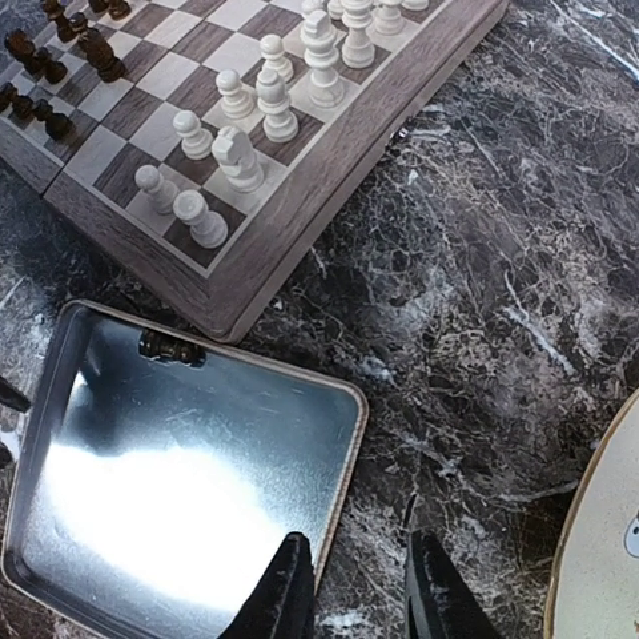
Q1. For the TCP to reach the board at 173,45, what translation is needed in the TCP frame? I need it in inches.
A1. left: 4.4 in, up: 5.5 in and forward: 8.4 in

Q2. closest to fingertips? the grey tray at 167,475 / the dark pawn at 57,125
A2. the grey tray

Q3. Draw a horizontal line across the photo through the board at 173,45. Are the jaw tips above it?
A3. no

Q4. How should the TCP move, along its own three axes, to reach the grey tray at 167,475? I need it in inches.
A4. left: 3.7 in, down: 2.7 in and forward: 3.4 in

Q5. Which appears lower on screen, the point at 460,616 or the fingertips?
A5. the point at 460,616

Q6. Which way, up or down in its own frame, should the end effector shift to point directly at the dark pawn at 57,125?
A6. up

